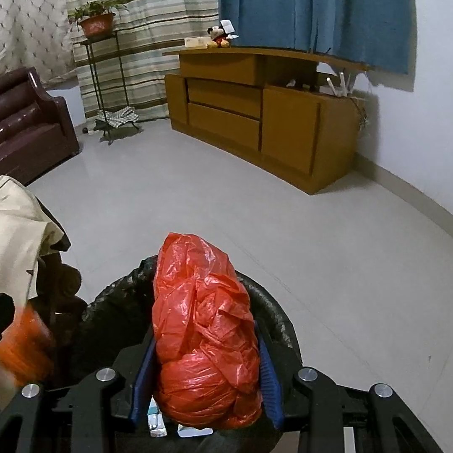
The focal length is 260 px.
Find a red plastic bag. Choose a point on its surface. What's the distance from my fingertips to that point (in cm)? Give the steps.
Where the fingertips would meet: pixel (210, 333), depth ≈ 12.9 cm
Red plastic bag: pixel (202, 319), depth ≈ 9.0 cm
Forward = object depth − fingertip depth = 9.0 − 12.9 = -3.9 cm
Right of the fingertips ≈ -0.3 cm
Down from the fingertips ≈ -1.6 cm
Distance = √(forward² + right² + down²) = √((-3.9)² + (-0.3)² + (-1.6)²) = 4.2 cm
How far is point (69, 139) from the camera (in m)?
1.700
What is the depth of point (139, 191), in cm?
133.0
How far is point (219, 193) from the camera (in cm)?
125.9
